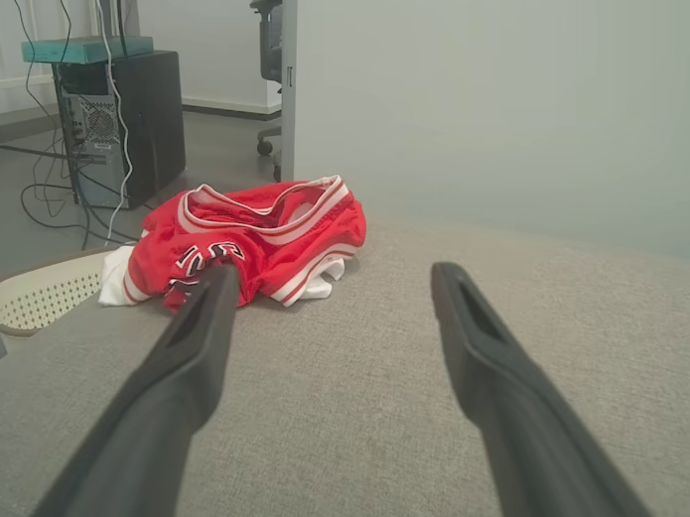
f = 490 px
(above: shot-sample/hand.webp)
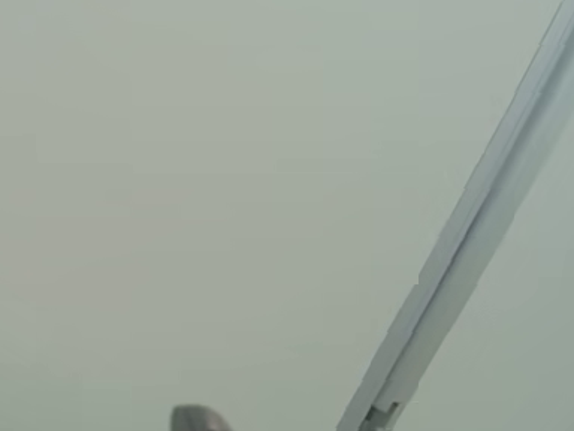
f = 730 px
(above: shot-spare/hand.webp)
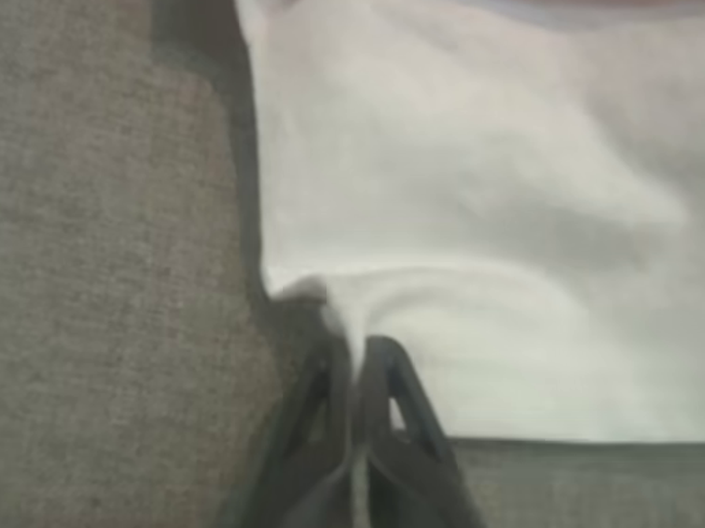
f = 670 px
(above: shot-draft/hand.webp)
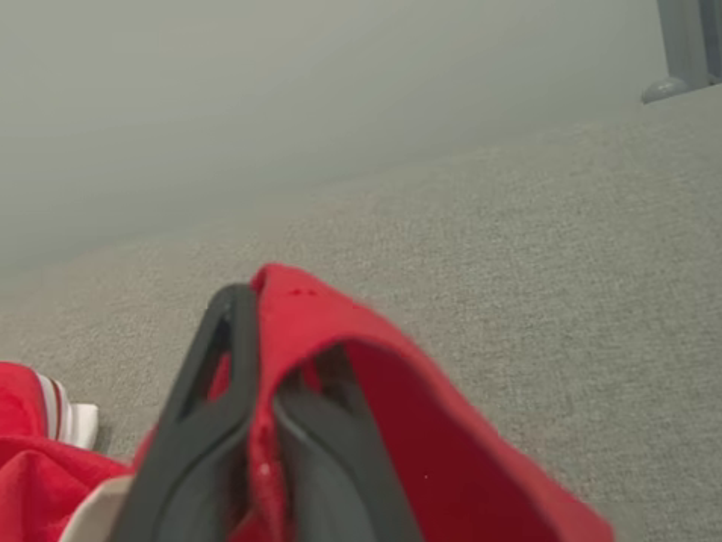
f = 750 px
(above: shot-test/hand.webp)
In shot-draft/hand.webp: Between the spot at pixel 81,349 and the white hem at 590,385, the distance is 9.1 cm.
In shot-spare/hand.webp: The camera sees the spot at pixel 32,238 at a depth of 75.1 cm.
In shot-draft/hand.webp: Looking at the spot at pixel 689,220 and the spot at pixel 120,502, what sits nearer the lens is the spot at pixel 120,502.
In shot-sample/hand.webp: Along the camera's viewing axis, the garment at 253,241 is 42.0 cm out.
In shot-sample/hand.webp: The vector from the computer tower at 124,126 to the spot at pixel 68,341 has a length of 120.5 cm.
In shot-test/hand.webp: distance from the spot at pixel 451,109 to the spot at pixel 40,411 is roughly 53.6 cm
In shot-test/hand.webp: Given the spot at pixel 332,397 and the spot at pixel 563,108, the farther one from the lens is the spot at pixel 563,108.
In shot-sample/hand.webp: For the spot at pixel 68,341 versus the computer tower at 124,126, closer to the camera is the spot at pixel 68,341.
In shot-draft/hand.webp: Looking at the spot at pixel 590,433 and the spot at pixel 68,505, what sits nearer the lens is the spot at pixel 68,505.
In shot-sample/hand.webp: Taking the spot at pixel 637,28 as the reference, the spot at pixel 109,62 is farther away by 58.5 cm.
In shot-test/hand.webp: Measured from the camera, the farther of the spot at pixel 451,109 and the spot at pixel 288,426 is the spot at pixel 451,109.
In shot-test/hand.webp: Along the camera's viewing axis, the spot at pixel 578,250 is 32.1 cm out.
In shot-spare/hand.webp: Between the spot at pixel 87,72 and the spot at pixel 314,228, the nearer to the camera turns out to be the spot at pixel 87,72.
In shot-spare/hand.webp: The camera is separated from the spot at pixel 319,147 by 86.1 cm.
